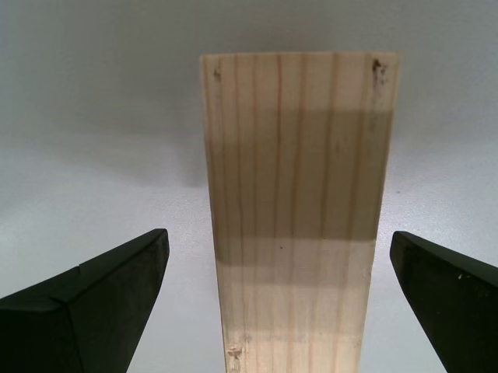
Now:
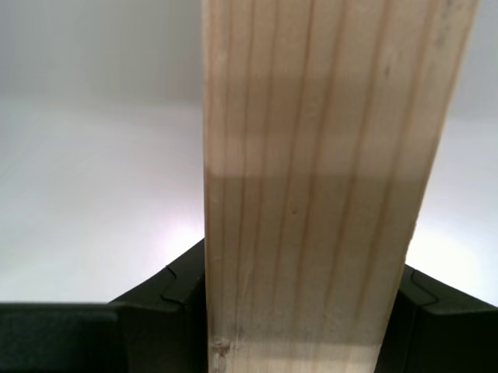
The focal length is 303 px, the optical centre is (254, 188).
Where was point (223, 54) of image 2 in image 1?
moved
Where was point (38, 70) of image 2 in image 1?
out of view
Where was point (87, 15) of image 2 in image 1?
out of view
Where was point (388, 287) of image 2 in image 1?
on the gripper
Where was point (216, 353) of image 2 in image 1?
moved
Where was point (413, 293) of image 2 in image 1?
on the gripper
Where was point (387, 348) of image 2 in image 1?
on the gripper
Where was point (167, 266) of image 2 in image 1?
on the gripper
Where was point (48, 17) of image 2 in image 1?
out of view
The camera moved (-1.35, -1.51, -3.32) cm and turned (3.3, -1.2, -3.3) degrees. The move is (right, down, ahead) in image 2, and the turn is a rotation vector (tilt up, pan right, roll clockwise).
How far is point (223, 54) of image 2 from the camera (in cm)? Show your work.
Same point in image 1: it moved, so can't triangulate
Depth ≈ 5.2 cm
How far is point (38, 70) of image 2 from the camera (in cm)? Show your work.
Same point in image 1: out of view, so can't triangulate
Depth ≈ 14.1 cm
